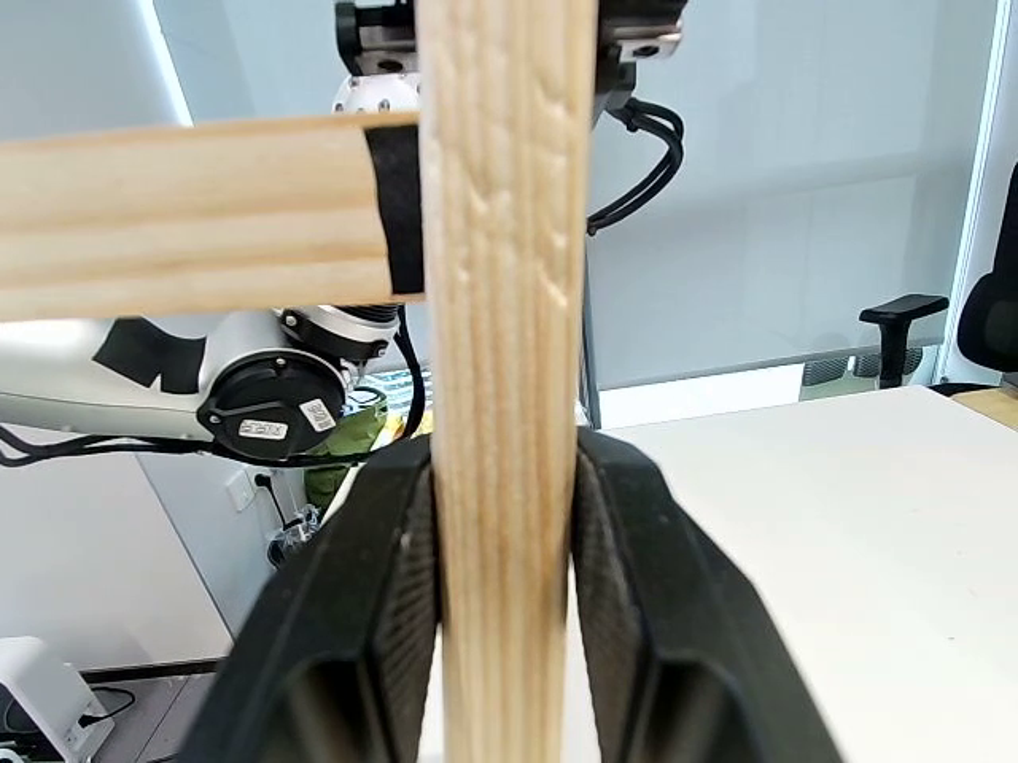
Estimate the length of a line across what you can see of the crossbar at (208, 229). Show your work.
Physical size ≈ 3.0 cm
Edges: (203, 126), (213, 310)
Size in the image = √((213 - 203)² + (310 - 126)²) = 184 px
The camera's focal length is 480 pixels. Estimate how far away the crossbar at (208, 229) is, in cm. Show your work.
Depth = focal length · physical size / size in the image = 480 · 3.0 / 184 = 7.8 cm
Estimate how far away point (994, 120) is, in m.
1.15
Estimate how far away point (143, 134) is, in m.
0.08
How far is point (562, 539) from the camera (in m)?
0.08
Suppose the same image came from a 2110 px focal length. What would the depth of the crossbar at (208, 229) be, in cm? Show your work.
Depth = focal length · physical size / size in the image = 2110 · 3.0 / 184 = 34.4 cm
